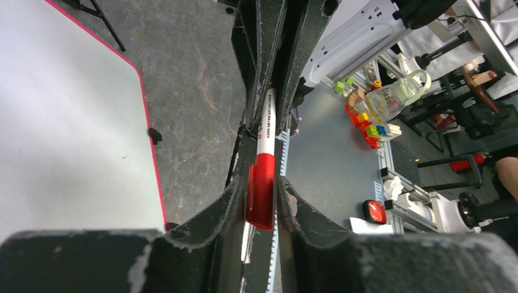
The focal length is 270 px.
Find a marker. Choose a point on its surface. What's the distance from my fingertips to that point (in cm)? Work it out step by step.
Where the fingertips would meet: pixel (259, 180), depth ≈ 14.9 cm
Marker: pixel (261, 176), depth ≈ 14.5 cm
Forward = object depth - fingertip depth = 14.5 - 14.9 = -0.4 cm
Right of the fingertips ≈ 0.1 cm
Down from the fingertips ≈ -0.3 cm
Total distance = sqrt(forward^2 + right^2 + down^2) = sqrt((-0.4)^2 + 0.1^2 + (-0.3)^2) = 0.5 cm
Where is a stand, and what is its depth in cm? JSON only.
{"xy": [96, 11], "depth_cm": 48.4}
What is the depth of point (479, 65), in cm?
288.0
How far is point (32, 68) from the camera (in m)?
0.259
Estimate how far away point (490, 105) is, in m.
2.905
